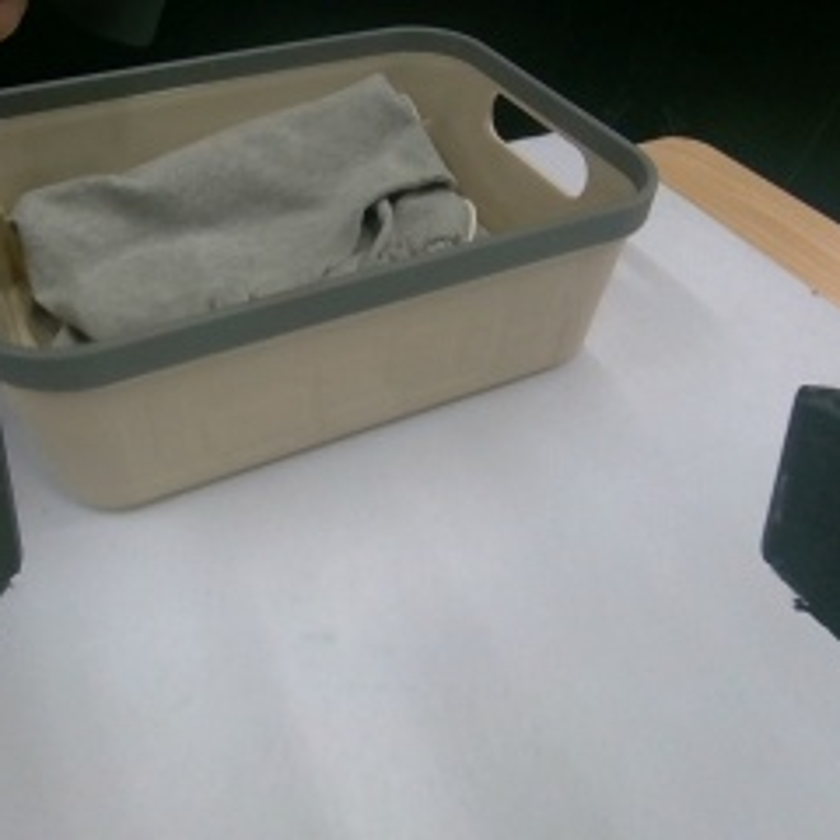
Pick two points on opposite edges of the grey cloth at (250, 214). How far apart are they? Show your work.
Actual size ~ 20.8 cm
Edge pixels: (31, 288), (436, 153)
Apparent size = sqrt((436 - 31)**2 + (288 - 153)**2) = 427 px
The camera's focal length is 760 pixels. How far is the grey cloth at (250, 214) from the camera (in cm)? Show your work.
Depth = focal length * actual size / apparent size = 760 * 20.8 / 427 = 37.0 cm
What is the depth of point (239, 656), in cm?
25.6
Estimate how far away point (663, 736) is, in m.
0.239
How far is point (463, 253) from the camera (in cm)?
26.1
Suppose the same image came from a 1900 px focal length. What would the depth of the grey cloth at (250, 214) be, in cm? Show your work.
Depth = focal length * actual size / apparent size = 1900 * 20.8 / 427 = 92.6 cm
